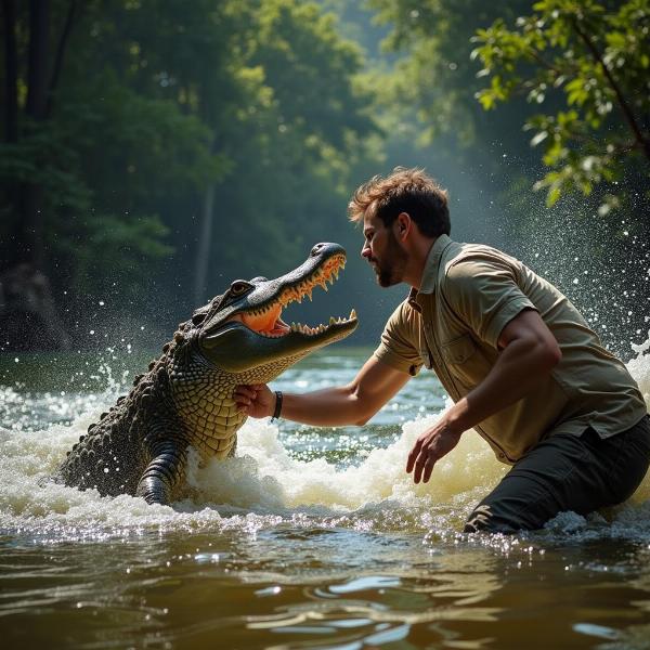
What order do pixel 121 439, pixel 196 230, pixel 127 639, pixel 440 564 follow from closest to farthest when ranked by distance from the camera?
pixel 127 639 → pixel 440 564 → pixel 121 439 → pixel 196 230

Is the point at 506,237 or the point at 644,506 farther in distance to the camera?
the point at 506,237

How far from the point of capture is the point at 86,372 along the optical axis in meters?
18.4

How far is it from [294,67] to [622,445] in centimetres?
5495

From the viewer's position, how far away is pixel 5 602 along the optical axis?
12.9ft

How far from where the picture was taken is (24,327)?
25438 millimetres

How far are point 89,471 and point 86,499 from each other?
2.89 ft

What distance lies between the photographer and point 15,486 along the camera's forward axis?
651 cm

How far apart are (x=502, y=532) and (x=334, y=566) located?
0.85 meters

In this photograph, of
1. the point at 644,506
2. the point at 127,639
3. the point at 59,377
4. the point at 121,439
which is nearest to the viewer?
the point at 127,639

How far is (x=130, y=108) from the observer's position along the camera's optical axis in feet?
119

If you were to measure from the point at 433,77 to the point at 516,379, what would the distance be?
4458cm

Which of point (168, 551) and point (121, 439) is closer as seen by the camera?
point (168, 551)

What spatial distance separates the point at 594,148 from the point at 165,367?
3.18 m

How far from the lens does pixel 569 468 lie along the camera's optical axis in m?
5.02

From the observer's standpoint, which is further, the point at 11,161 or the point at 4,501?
the point at 11,161

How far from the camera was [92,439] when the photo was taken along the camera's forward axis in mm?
7254

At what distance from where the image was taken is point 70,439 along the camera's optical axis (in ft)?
29.3

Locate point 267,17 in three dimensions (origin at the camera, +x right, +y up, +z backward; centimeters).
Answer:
(-290, 1539, -5469)

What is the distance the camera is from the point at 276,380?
59.1 feet

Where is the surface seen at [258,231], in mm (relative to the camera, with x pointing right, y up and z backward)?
(-3014, 4239, -49375)

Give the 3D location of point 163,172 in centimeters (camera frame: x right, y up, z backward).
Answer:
(-595, 560, -4012)

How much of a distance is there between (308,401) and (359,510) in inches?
34.3
